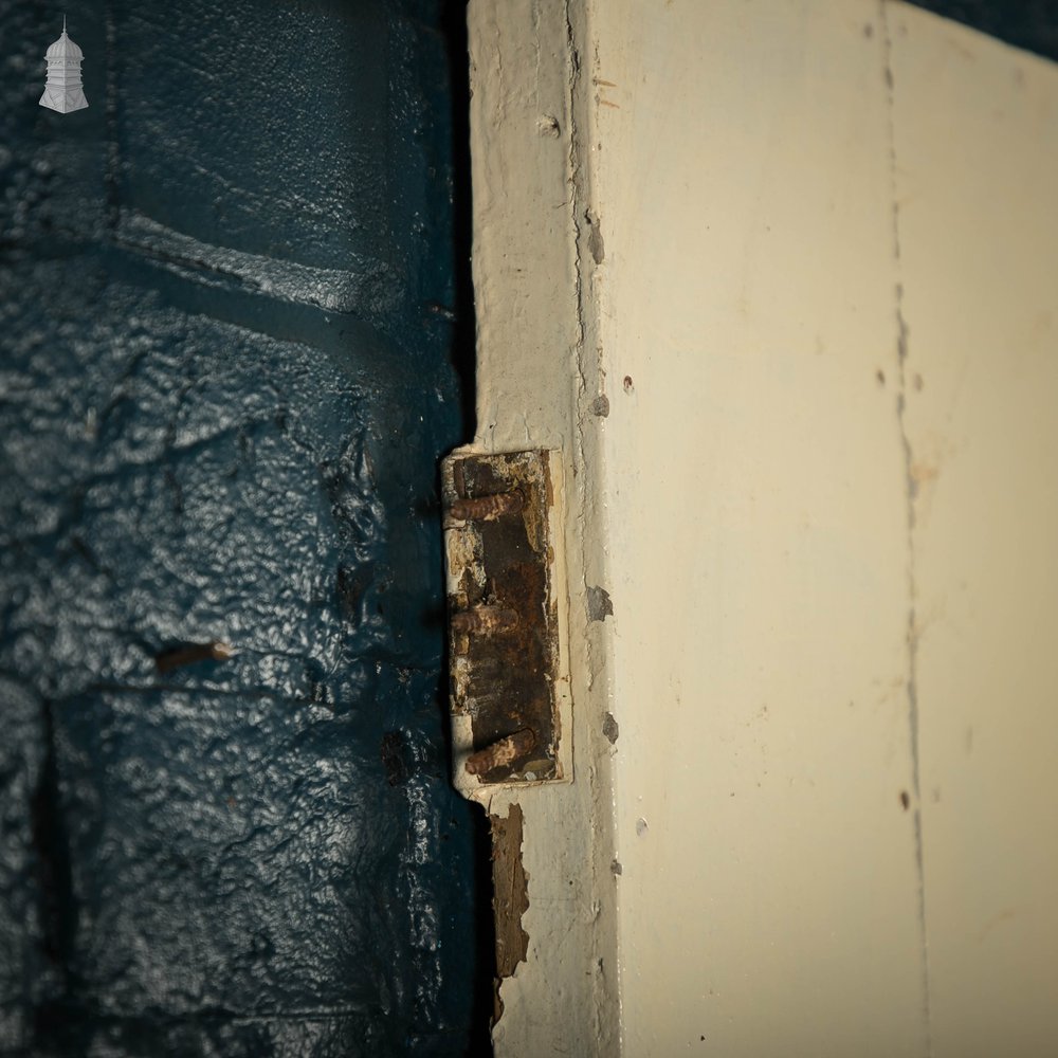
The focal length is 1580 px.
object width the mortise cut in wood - 3.4 centimeters
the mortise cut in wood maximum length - 10.0 centimeters
